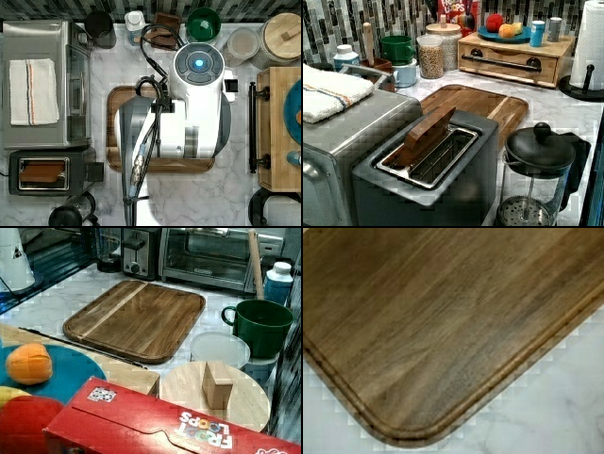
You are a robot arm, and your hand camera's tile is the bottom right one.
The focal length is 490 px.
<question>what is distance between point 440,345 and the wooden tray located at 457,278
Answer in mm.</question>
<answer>62</answer>
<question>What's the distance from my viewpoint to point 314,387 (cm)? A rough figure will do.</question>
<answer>45</answer>
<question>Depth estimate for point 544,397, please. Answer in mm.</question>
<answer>456</answer>
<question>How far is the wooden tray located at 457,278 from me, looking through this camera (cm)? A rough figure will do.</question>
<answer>44</answer>
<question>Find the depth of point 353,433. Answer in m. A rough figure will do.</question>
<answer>0.45</answer>
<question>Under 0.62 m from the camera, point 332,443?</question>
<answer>yes</answer>
